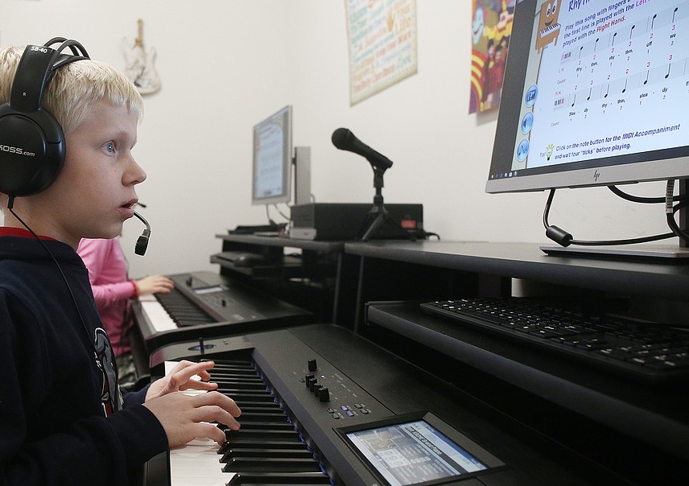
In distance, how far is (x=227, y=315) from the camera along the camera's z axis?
145cm

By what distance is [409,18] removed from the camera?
177cm

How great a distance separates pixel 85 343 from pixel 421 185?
117 cm

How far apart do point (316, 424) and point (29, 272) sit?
42 centimetres

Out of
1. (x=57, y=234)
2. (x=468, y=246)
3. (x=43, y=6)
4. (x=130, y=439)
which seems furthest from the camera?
(x=43, y=6)

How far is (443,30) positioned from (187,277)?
1412mm

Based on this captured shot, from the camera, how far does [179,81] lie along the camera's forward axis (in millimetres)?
2843

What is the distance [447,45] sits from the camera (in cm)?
159

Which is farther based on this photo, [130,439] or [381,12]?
[381,12]

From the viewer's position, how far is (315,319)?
1.46 metres

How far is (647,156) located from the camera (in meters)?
0.69

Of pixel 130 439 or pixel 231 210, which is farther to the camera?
pixel 231 210

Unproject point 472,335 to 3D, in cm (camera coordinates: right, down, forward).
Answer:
(15, 11, 69)

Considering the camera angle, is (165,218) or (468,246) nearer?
(468,246)

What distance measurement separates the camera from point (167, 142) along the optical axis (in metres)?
2.82

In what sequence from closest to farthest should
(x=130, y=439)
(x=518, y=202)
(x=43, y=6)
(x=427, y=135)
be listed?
(x=130, y=439)
(x=518, y=202)
(x=427, y=135)
(x=43, y=6)

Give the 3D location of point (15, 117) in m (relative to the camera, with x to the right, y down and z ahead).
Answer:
(-0.43, -0.16, 0.70)

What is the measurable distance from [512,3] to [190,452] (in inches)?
45.6

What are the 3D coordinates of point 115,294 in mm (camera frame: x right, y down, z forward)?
(-794, 180, 1913)

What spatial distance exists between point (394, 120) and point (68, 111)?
127cm

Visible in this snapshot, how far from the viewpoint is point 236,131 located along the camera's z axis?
2925 millimetres

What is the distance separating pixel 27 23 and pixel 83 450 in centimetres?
268

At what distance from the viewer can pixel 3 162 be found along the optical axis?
0.69 meters
